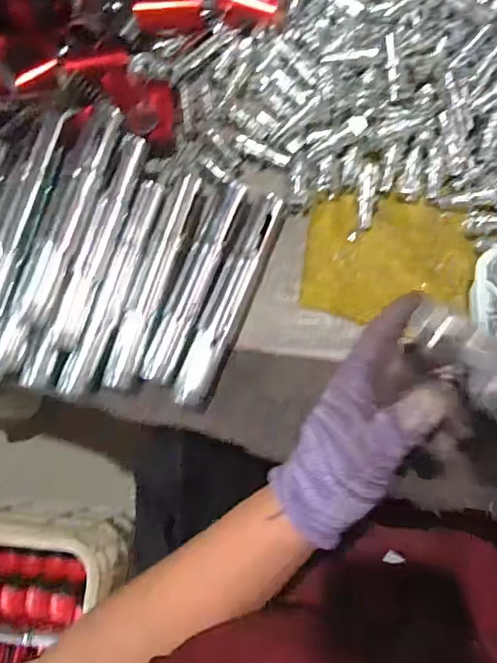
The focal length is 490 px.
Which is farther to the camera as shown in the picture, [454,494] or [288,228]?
[288,228]

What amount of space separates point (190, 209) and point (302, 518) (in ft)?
0.82

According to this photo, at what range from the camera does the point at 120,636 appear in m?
0.33

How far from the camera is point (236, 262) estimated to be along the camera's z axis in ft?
1.27

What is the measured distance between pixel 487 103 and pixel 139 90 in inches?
11.64

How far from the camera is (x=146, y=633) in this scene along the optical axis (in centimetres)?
33.0

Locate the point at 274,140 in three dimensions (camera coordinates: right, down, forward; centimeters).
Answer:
(2.3, -17.1, 40.8)

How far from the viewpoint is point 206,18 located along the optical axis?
1.434 feet

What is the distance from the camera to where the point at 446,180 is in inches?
15.82

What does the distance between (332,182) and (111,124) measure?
0.18 meters

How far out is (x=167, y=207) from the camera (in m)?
0.40

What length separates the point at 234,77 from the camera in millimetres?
430

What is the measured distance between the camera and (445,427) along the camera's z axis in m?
0.30

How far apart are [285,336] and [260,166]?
157 millimetres

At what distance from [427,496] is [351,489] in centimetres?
13.1

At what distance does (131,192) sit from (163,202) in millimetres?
28

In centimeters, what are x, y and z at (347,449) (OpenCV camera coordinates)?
(5.3, 5.9, 27.1)

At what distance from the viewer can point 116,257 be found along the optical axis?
384mm

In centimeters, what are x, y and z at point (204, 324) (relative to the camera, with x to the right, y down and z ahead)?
(-3.3, -1.1, 37.7)
